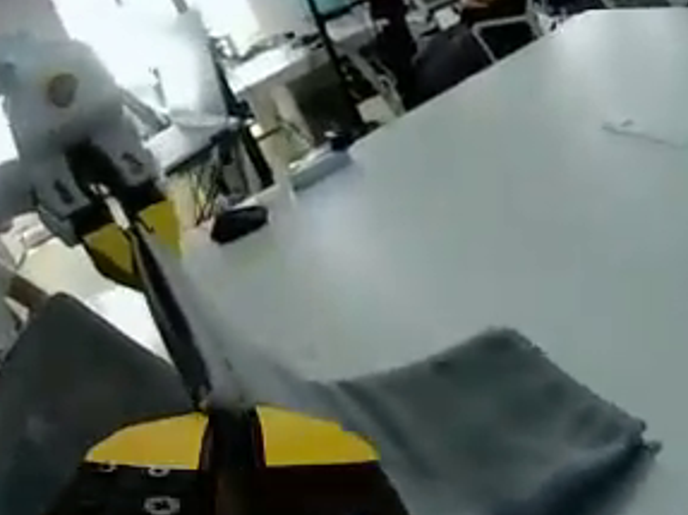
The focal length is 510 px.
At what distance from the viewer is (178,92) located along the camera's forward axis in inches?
44.36

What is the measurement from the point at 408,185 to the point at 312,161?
22.9 cm

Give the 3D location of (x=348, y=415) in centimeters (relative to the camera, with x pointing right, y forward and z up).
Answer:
(0.8, 38.9, -12.4)

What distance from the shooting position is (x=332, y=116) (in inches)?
110.47

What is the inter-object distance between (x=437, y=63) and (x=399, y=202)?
1869 mm

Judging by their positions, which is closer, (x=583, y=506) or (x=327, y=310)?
(x=583, y=506)

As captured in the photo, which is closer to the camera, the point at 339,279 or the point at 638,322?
the point at 638,322

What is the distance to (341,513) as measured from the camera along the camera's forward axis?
76mm

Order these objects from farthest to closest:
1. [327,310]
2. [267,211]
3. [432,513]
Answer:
[267,211] > [327,310] > [432,513]

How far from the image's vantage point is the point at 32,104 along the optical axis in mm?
253

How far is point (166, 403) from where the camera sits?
14.86 inches

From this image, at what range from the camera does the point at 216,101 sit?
988 mm

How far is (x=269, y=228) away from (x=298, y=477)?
2.295 ft

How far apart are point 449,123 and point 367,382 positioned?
589 mm

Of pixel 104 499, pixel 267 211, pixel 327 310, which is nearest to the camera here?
pixel 104 499

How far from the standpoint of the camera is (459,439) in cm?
34.3

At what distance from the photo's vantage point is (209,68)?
0.95 metres

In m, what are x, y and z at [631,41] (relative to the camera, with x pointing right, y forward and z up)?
(0.613, 0.843, 0.391)

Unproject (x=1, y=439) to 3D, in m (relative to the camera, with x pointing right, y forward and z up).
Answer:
(-0.188, 0.232, -0.116)

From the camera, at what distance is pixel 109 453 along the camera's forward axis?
0.08 meters

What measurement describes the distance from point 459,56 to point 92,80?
2.23m

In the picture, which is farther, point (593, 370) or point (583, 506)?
point (593, 370)

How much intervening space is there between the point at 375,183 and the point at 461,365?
0.42m
